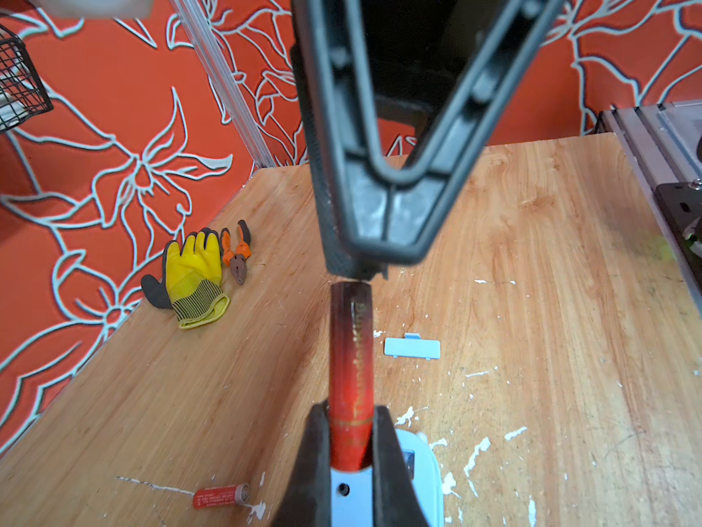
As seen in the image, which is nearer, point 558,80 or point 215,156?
point 558,80

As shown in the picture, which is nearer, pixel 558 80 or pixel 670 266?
pixel 670 266

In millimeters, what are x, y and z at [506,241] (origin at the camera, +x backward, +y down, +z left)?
(-363, -26, -196)

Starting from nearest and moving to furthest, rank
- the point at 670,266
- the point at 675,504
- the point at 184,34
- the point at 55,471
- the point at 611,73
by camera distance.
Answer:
the point at 675,504 → the point at 670,266 → the point at 55,471 → the point at 611,73 → the point at 184,34

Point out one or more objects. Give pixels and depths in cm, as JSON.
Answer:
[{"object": "glove", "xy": [194, 278], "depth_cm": 46.6}, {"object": "battery", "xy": [352, 361], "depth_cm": 8.4}]

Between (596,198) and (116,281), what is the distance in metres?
0.73

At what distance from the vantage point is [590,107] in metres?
0.48

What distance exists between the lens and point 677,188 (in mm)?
334

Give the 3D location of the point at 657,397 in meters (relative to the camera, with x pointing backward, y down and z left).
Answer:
(-0.223, 0.097, -0.237)

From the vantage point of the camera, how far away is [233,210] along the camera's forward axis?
2.094 feet

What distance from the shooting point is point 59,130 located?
1.447ft

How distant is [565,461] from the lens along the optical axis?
216 millimetres

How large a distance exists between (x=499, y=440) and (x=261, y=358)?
258mm

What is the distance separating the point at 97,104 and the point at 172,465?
0.52 metres

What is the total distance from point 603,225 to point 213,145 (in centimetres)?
73.0

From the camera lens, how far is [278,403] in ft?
1.04

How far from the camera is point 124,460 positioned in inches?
12.88

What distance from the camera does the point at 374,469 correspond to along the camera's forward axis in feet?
0.24
